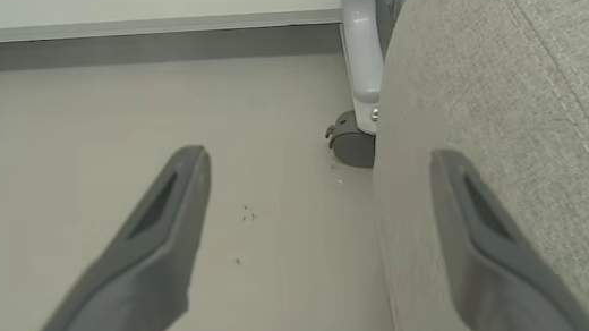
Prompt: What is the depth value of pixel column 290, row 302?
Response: Pixel column 290, row 302 sits about 19.4 inches away.

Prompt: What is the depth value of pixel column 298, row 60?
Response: Pixel column 298, row 60 sits about 28.0 inches away.

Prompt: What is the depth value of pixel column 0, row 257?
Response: Pixel column 0, row 257 sits about 21.4 inches away.

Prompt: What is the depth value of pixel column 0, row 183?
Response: Pixel column 0, row 183 sits about 23.9 inches away.

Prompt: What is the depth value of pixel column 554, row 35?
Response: Pixel column 554, row 35 sits about 8.0 inches away.

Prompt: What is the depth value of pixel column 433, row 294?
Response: Pixel column 433, row 294 sits about 9.6 inches away.

